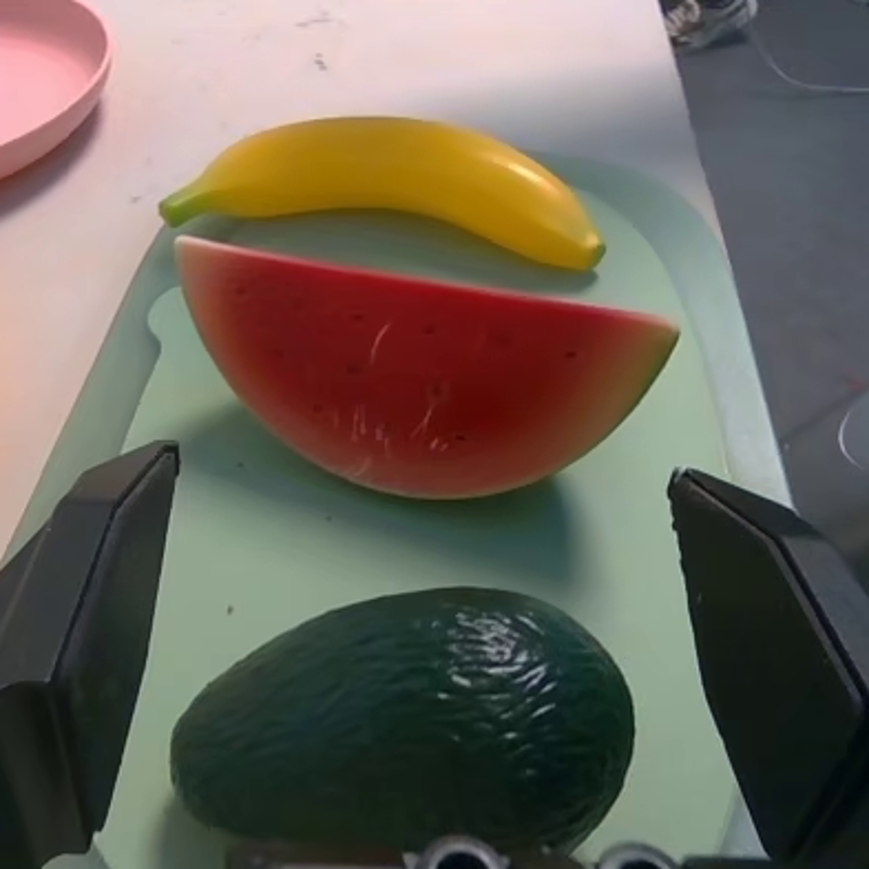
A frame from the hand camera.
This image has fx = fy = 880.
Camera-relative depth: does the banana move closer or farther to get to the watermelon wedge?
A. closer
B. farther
A. closer
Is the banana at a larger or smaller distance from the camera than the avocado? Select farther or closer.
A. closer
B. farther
B. farther
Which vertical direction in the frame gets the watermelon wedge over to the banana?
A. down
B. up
B. up
